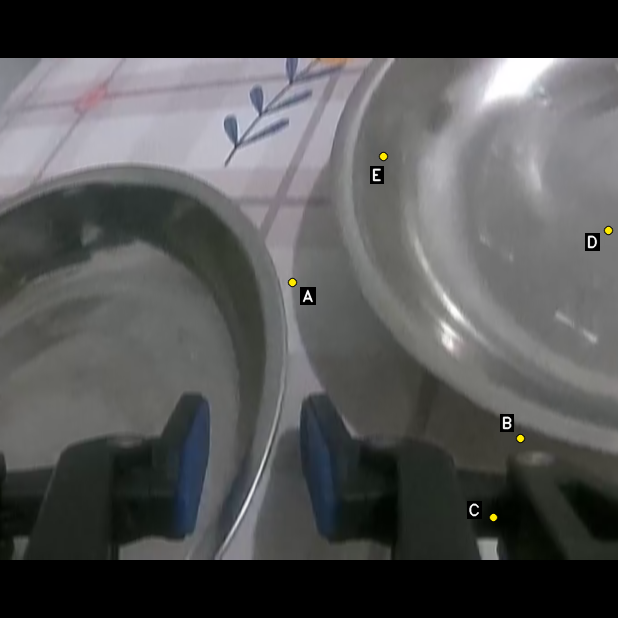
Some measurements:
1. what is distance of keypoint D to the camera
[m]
0.187 m
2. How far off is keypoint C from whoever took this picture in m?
0.090 m
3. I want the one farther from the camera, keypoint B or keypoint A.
keypoint A
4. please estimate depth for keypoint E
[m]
0.204 m
